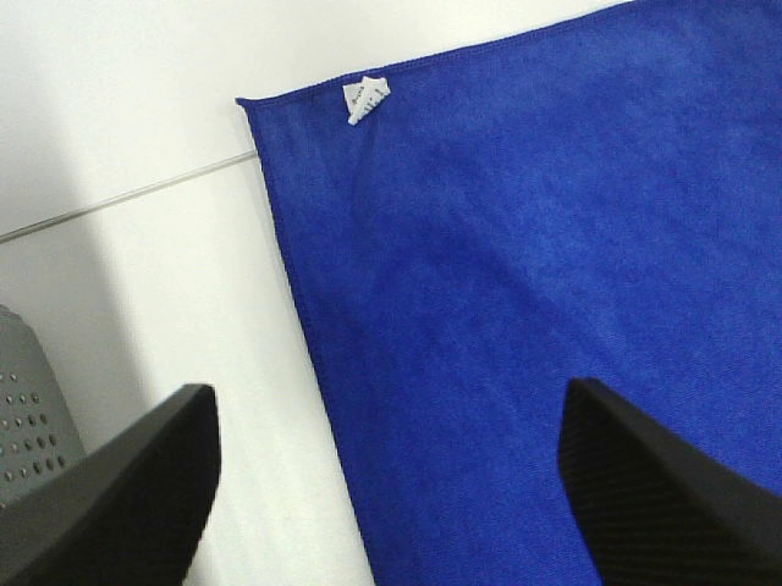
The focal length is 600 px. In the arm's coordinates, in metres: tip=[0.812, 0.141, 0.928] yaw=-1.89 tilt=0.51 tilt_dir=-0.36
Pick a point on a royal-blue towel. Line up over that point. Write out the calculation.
Royal-blue towel: pixel (552, 210)
Where the gripper would land: (370, 382)
Offset right in the picture ≈ 0.100 m
Offset up in the picture ≈ 0.096 m
Picture right, in the arm's axes = (cos(yaw), sin(yaw)) = (cos(-1.89), sin(-1.89)) = (-0.314, -0.949)
Picture up, in the arm's axes = (-sin(yaw), cos(yaw)) = (0.949, -0.314)
Move = offset right × picture right + offset up × picture up = 0.100 × (-0.314, -0.949) + 0.096 × (0.949, -0.314) = (0.060, -0.125) m
Goal = tip + move = (0.812, 0.141) + (0.060, -0.125) = (0.872, 0.016) m
Length of the move = √(0.060² + (-0.125)²) = 0.139 m
Lined up before moving (within 0.02 m)? 0.139 ≥ 0.02, so no
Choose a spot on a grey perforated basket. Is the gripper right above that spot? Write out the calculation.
Grey perforated basket: pixel (39, 436)
Where the gripper would land: (370, 382)
Offset right in the picture ≈ -0.139 m
Offset up in the picture ≈ -0.022 m
Picture right, in the arm's axes = (cos(yaw), sin(yaw)) = (cos(-1.89), sin(-1.89)) = (-0.314, -0.949)
Picture up, in the arm's axes = (-sin(yaw), cos(yaw)) = (0.949, -0.314)
Move = offset right × picture right + offset up × picture up = -0.139 × (-0.314, -0.949) + (-0.022) × (0.949, -0.314) = (0.023, 0.139) m
Goal = tip + move = (0.812, 0.141) + (0.023, 0.139) = (0.835, 0.280) m
Length of the move = √(0.023² + 0.139²) = 0.141 m
Lined up (within 0.02 m)? 0.141 ≥ 0.02, so no
